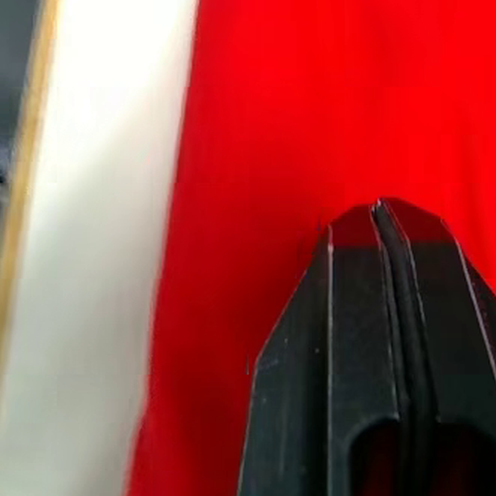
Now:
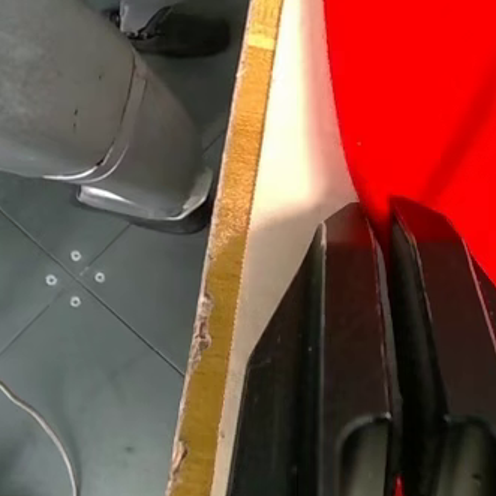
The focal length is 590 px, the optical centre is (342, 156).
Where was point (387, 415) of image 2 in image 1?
on the gripper
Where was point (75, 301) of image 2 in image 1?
out of view
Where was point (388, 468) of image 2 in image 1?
on the gripper
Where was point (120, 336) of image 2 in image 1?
out of view
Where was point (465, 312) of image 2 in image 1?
on the gripper
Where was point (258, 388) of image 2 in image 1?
on the gripper
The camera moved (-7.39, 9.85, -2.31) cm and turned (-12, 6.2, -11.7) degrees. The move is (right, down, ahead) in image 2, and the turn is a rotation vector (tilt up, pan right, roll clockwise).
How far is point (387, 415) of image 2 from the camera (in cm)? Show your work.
Same point in image 1: it moves with the camera, so can't triangulate
Depth by eye ~ 5.8 cm
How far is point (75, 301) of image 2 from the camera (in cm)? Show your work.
Same point in image 1: out of view, so can't triangulate
Depth by eye ~ 79.9 cm
